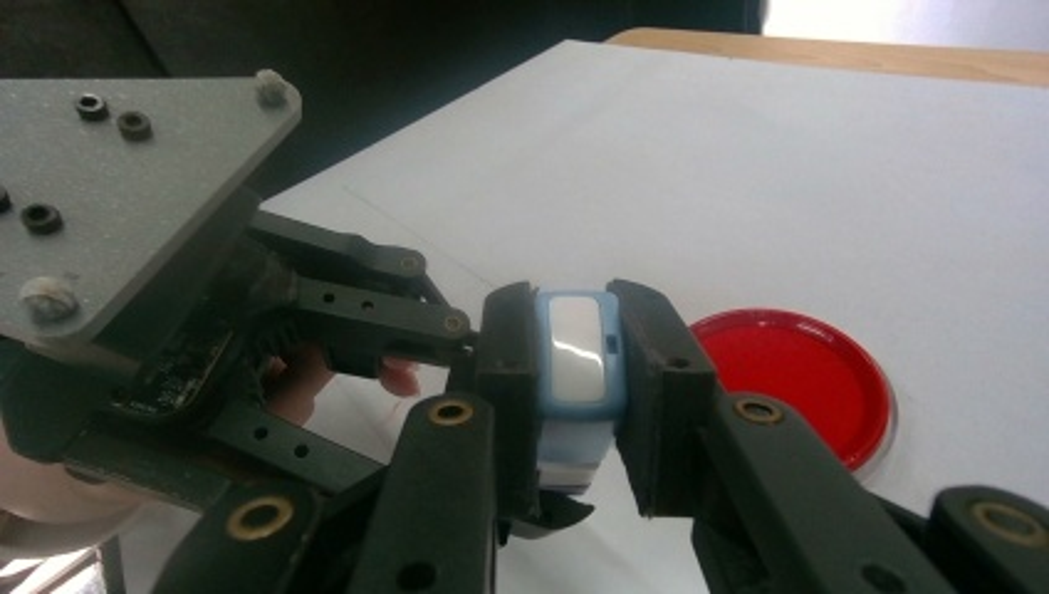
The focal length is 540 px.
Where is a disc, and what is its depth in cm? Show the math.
Location: (790, 372)
Edge pixels: (714, 314), (892, 431)
Span in pixels = √((892 − 714)² + (431 − 314)²) = 213 px
Physical span ≈ 7.1 cm
Distance = focal length × physical span / span in pixels = 540 × 7.1 / 213 = 18.0 cm
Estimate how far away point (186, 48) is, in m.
0.851
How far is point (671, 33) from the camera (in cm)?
56.8
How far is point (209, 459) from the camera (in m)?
0.116
